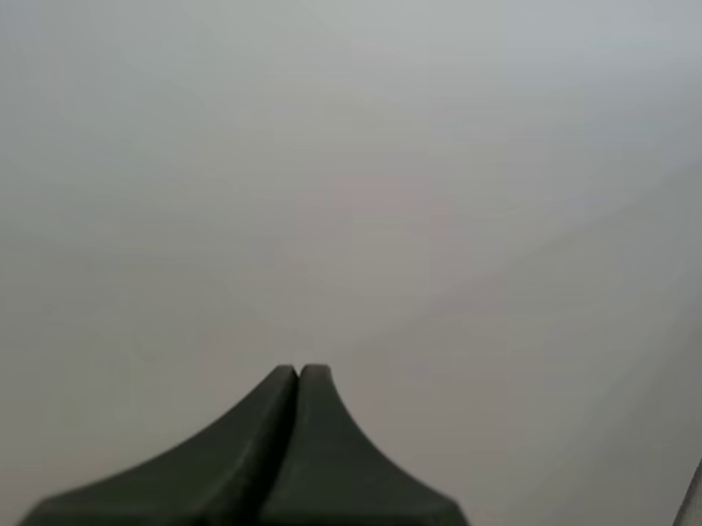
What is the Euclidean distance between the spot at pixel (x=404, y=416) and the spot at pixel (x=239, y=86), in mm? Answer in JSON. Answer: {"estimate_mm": 297}
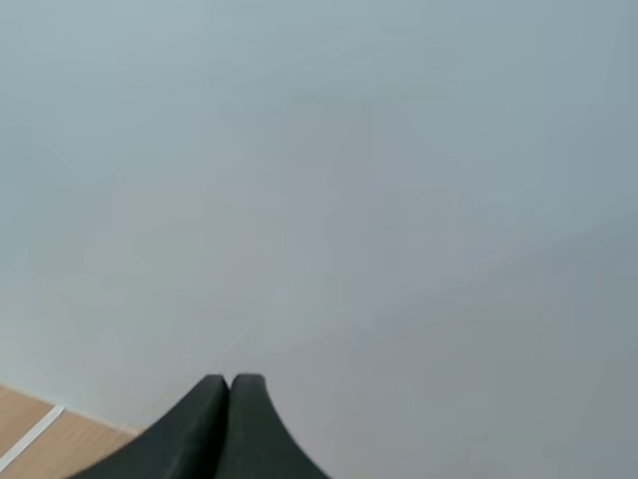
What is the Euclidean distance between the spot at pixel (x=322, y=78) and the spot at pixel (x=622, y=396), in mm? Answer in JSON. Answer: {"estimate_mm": 218}
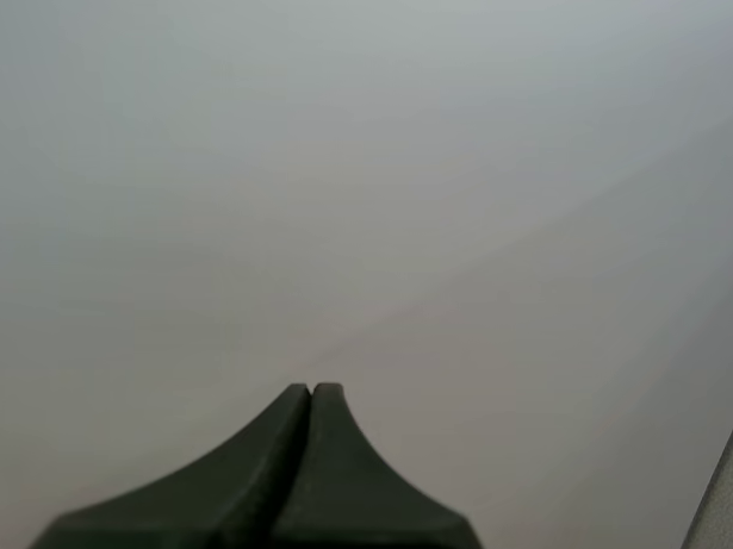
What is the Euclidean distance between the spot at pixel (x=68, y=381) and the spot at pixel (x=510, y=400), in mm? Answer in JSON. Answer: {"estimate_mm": 385}
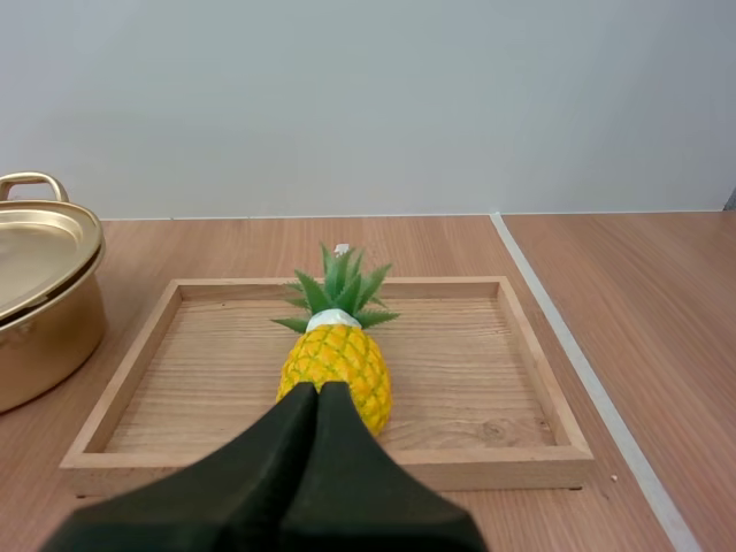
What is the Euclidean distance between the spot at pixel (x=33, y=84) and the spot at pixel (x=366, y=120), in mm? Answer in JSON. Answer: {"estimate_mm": 296}
